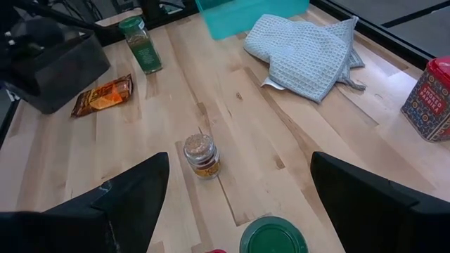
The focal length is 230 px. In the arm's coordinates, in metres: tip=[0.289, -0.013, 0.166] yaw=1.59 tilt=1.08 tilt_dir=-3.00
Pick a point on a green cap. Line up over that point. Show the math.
Green cap: at (271, 236)
Where the gripper would land: (261, 216)
Gap right in the image ≈ 0.006 m
Gap up in the image ≈ -0.014 m
Image right, in the arm's axes = (cos(yaw), sin(yaw)) = (cos(1.59), sin(1.59)) = (-0.019, 1.000)
Image up, in the arm's axes = (-sin(yaw), cos(yaw)) = (-1.000, -0.019)
Move = gap right · image right + gap up · image up = 0.006 · (-0.019, 1.000) + (-0.014) · (-1.000, -0.019) = (0.014, 0.006) m
New position = tip + move = (0.289, -0.013) + (0.014, 0.006) = (0.303, -0.007) m
Length of the move = √(0.014² + 0.006²) = 0.015 m
Lined up already (within 0.02 m)? 0.015 < 0.02, so yes
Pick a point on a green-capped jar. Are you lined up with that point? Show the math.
Green-capped jar: at (131, 27)
Where the gripper would land: (261, 216)
Gap right in the image ≈ -0.201 m
Gap up in the image ≈ 0.350 m
Image right, in the arm's axes = (cos(yaw), sin(yaw)) = (cos(1.59), sin(1.59)) = (-0.019, 1.000)
Image up, in the arm's axes = (-sin(yaw), cos(yaw)) = (-1.000, -0.019)
Move = gap right · image right + gap up · image up = -0.201 · (-0.019, 1.000) + 0.350 · (-1.000, -0.019) = (-0.346, -0.208) m
New position = tip + move = (0.289, -0.013) + (-0.346, -0.208) = (-0.057, -0.221) m
Length of the move = √((-0.346)² + (-0.208)²) = 0.404 m
Lined up (within 0.02 m)? 0.404 ≥ 0.02, so no
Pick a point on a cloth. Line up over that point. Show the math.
Cloth: at (308, 52)
Where the gripper would land: (261, 216)
Gap right in the image ≈ 0.105 m
Gap up in the image ≈ 0.300 m
Image right, in the arm's axes = (cos(yaw), sin(yaw)) = (cos(1.59), sin(1.59)) = (-0.019, 1.000)
Image up, in the arm's axes = (-sin(yaw), cos(yaw)) = (-1.000, -0.019)
Move = gap right · image right + gap up · image up = 0.105 · (-0.019, 1.000) + 0.300 · (-1.000, -0.019) = (-0.302, 0.099) m
New position = tip + move = (0.289, -0.013) + (-0.302, 0.099) = (-0.013, 0.086) m
Length of the move = √((-0.302)² + 0.099²) = 0.318 m
Lined up already (within 0.02 m)? 0.318 ≥ 0.02, so no
